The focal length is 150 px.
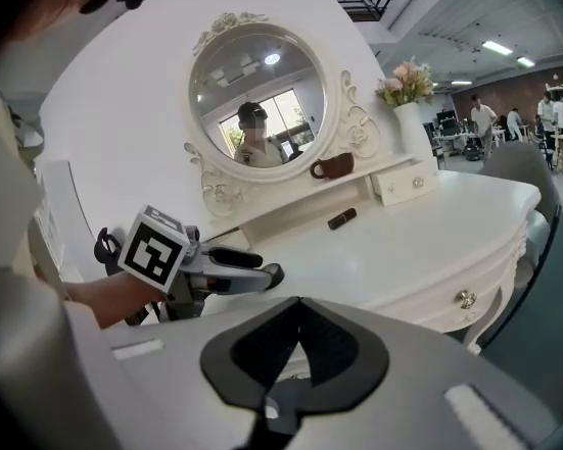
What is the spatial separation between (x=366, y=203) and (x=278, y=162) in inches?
12.68

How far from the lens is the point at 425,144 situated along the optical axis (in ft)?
1.045

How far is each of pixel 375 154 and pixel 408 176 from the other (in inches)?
8.16

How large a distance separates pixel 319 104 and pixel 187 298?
629 millimetres

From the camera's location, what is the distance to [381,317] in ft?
0.203

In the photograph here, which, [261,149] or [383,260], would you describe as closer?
[383,260]

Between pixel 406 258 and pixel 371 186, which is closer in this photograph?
pixel 406 258

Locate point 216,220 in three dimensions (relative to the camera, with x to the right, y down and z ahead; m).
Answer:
(-0.253, -0.015, 0.581)

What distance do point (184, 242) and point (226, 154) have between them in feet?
1.519

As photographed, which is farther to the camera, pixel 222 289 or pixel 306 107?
pixel 306 107

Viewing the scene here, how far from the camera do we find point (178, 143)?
50.1cm

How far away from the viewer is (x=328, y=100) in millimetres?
391

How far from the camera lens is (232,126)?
493 mm

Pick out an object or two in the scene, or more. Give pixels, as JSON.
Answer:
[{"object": "oval mirror", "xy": [257, 103]}]

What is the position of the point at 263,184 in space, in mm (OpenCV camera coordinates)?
(-64, -139, 515)

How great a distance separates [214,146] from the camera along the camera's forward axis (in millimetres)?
492

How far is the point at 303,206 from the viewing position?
523 millimetres

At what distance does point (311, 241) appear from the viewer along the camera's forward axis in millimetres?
337
